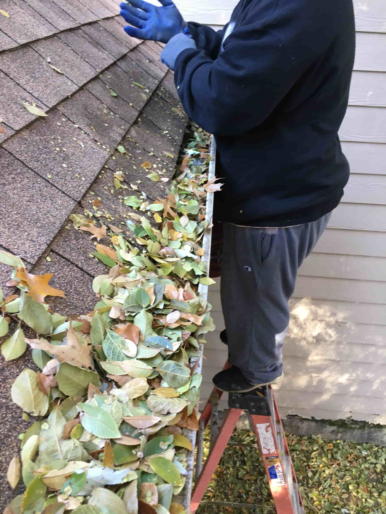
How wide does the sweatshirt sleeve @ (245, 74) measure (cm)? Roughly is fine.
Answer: 21 centimeters
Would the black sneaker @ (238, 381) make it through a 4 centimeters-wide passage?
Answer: No
